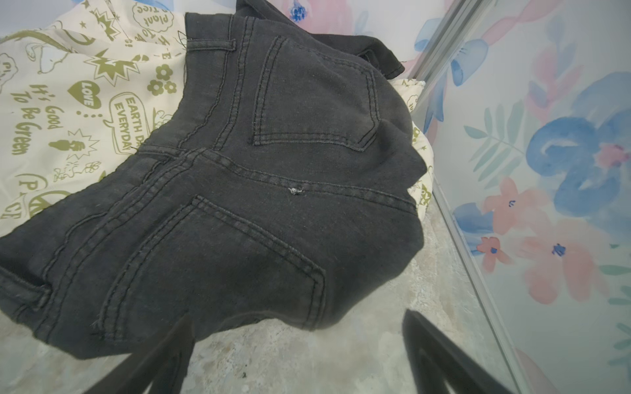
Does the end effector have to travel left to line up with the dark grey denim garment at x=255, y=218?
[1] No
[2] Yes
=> [2]
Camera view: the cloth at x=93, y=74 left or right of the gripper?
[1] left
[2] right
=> [1]
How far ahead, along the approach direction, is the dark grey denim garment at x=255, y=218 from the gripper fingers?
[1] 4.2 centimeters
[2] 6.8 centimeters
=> [2]
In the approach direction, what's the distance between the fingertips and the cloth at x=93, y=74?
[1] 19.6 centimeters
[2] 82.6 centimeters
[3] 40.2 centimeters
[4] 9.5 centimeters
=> [1]
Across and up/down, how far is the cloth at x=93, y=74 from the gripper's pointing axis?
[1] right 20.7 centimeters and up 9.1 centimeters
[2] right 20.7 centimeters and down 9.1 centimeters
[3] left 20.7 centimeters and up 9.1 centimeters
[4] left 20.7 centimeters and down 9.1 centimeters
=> [3]
